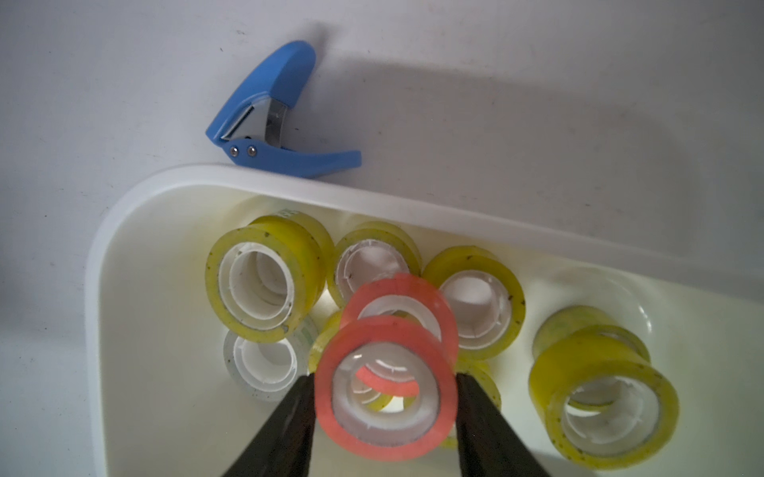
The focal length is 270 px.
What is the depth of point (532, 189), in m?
0.13
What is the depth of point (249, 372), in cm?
15.2
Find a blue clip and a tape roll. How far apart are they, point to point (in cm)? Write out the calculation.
Blue clip: at (245, 128), depth ~ 12.1 cm
Tape roll: at (611, 439), depth ~ 11.0 cm
Offset in the image plane ~ 19.9 cm
Depth offset = 12.1 - 11.0 = 1.1 cm
Straight-line distance = sqrt(offset in the image plane**2 + depth offset**2) = sqrt(19.9**2 + 1.1**2) = 19.9 cm
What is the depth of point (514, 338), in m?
0.12
